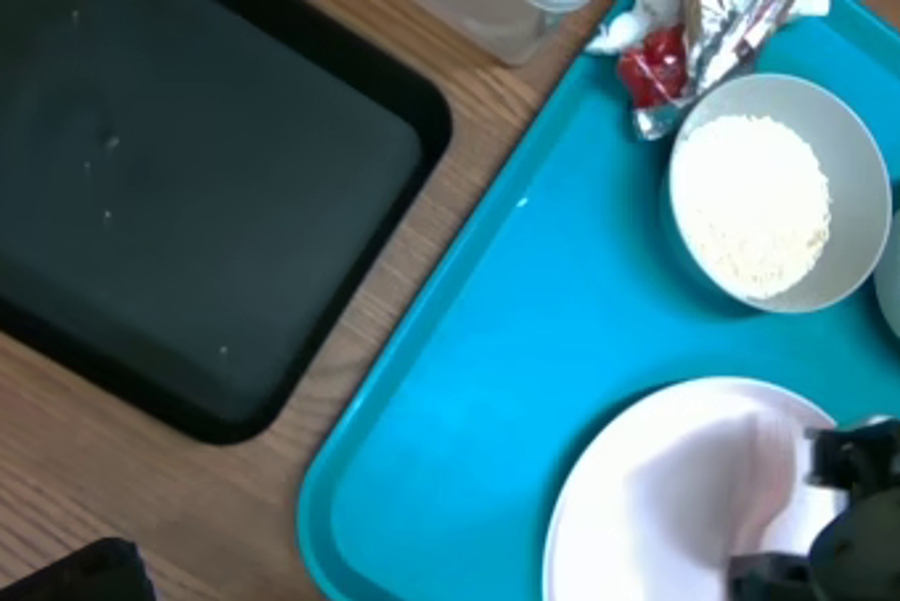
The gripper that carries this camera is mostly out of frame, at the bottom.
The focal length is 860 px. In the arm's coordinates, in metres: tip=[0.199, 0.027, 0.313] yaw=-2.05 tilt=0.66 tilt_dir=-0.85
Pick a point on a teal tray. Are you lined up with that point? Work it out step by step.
Teal tray: pixel (567, 319)
Spot straight below the gripper: (371, 452)
Error right in the image ≈ 0.094 m
Error up in the image ≈ 0.066 m
Image right, in the arm's axes = (cos(yaw), sin(yaw)) = (cos(-2.05), sin(-2.05)) = (-0.461, -0.887)
Image up, in the arm's axes = (-sin(yaw), cos(yaw)) = (0.887, -0.461)
Move = error right × image right + error up × image up = 0.094 × (-0.461, -0.887) + 0.066 × (0.887, -0.461) = (0.015, -0.114) m
Target = tip + move = (0.199, 0.027) + (0.015, -0.114) = (0.214, -0.087) m
Length of the move = √(0.015² + (-0.114)²) = 0.115 m
Lined up (within 0.02 m)? 0.115 ≥ 0.02, so no
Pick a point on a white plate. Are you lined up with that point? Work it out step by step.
White plate: pixel (678, 475)
Spot straight below the gripper: (371, 452)
Error right in the image ≈ 0.150 m
Error up in the image ≈ -0.011 m
Image right, in the arm's axes = (cos(yaw), sin(yaw)) = (cos(-2.05), sin(-2.05)) = (-0.461, -0.887)
Image up, in the arm's axes = (-sin(yaw), cos(yaw)) = (0.887, -0.461)
Move = error right × image right + error up × image up = 0.150 × (-0.461, -0.887) + (-0.011) × (0.887, -0.461) = (-0.079, -0.128) m
Target = tip + move = (0.199, 0.027) + (-0.079, -0.128) = (0.120, -0.101) m
Length of the move = √((-0.079)² + (-0.128)²) = 0.150 m
Lined up (within 0.02 m)? 0.150 ≥ 0.02, so no
